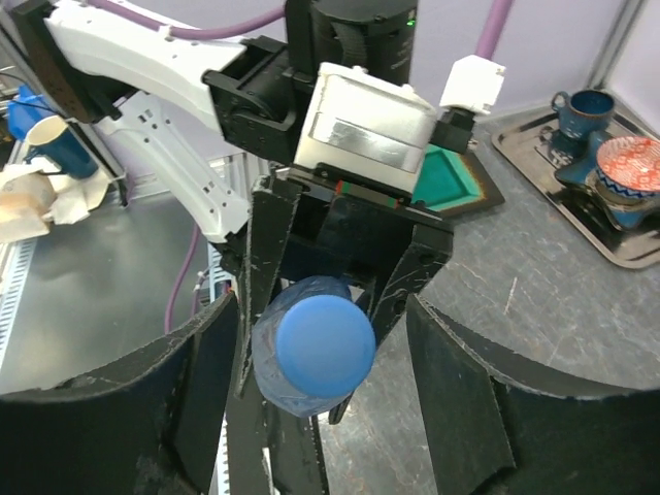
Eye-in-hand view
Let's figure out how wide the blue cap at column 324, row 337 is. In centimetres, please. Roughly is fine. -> 3
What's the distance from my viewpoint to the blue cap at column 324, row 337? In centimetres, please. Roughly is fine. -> 12
